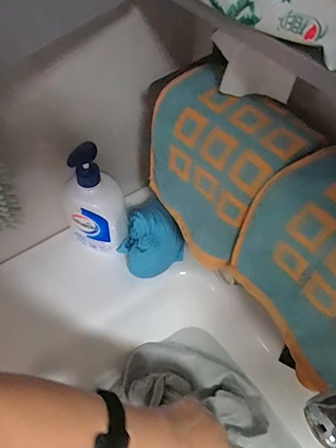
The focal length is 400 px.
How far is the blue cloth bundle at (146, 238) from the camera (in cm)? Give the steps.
Opposite edges: (130, 210), (167, 270)
Actual span ≈ 10.6 cm
Span in the image = √((167 − 130)² + (270 − 210)²) = 70 px
Distance from the camera = focal length × actual span / span in the image = 400 × 10.6 / 70 = 60.6 cm
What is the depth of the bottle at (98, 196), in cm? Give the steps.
Opposite edges: (72, 150), (115, 251)
Actual span ≈ 15.3 cm
Span in the image = √((115 − 72)² + (251 − 150)²) = 110 px
Distance from the camera = focal length × actual span / span in the image = 400 × 15.3 / 110 = 55.6 cm
